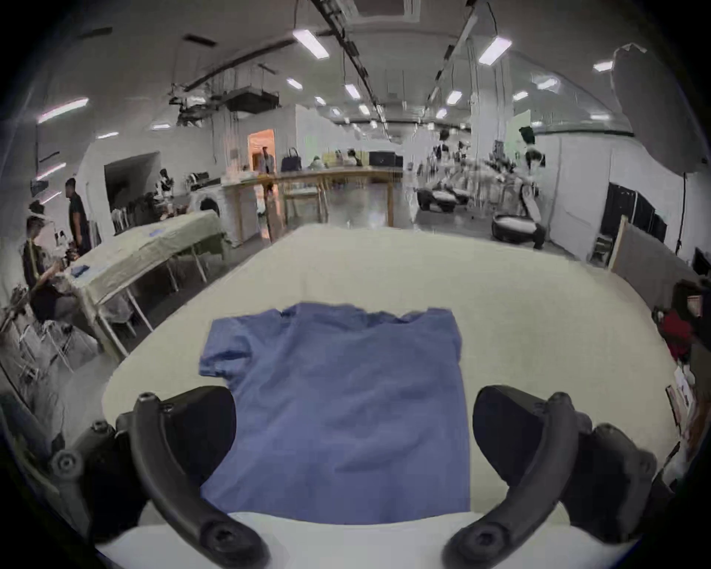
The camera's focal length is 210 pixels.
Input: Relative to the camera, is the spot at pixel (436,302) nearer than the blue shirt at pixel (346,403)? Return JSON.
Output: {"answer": false}
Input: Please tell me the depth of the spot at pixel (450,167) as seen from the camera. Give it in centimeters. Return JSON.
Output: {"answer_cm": 297.4}
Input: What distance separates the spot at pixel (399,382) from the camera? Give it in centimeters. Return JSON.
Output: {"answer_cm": 29.0}
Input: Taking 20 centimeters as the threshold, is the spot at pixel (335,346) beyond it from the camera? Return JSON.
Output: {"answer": true}
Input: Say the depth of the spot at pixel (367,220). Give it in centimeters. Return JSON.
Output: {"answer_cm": 294.3}
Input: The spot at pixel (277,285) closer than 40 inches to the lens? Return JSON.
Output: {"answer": true}
